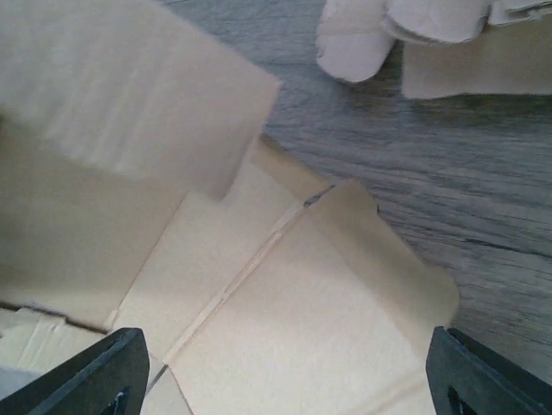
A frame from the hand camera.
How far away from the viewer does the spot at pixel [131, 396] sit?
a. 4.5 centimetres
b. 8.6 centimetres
b. 8.6 centimetres
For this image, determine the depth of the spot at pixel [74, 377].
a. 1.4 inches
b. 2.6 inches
b. 2.6 inches
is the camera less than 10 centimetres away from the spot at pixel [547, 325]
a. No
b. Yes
a. No
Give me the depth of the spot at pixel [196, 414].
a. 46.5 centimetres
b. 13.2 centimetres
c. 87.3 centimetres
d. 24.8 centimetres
d. 24.8 centimetres
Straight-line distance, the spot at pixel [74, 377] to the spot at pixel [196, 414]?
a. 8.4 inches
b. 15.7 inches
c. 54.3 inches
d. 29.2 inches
a. 8.4 inches
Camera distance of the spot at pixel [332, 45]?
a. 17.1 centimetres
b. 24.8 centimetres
b. 24.8 centimetres
